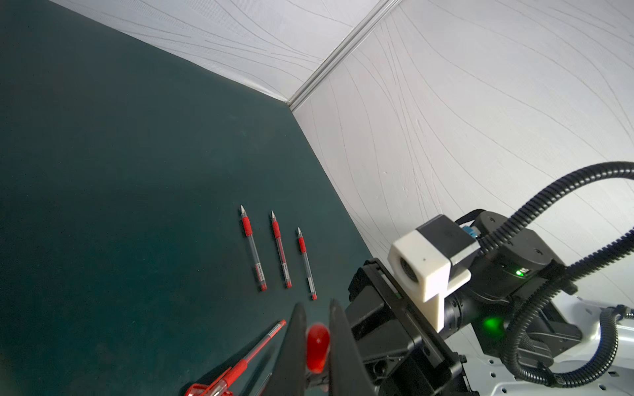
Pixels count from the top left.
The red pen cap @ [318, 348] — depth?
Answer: 8.9 centimeters, roughly.
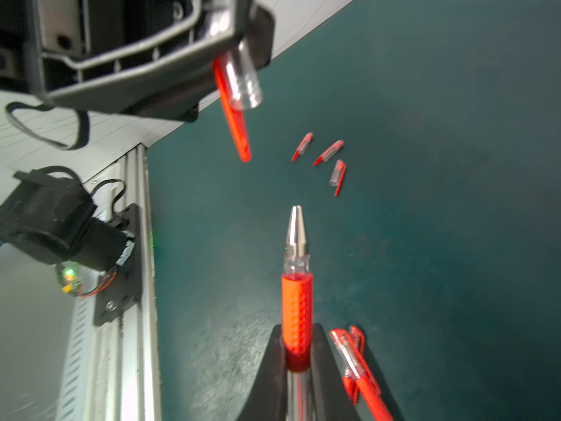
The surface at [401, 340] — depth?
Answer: 19.4 centimeters, roughly.
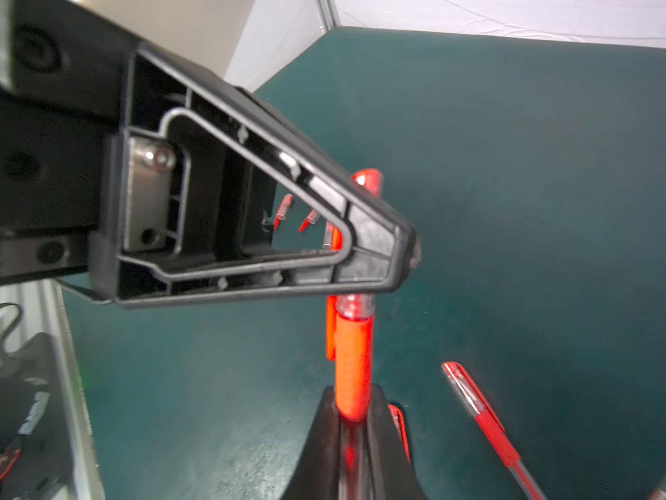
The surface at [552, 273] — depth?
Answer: 22.9 centimeters, roughly.
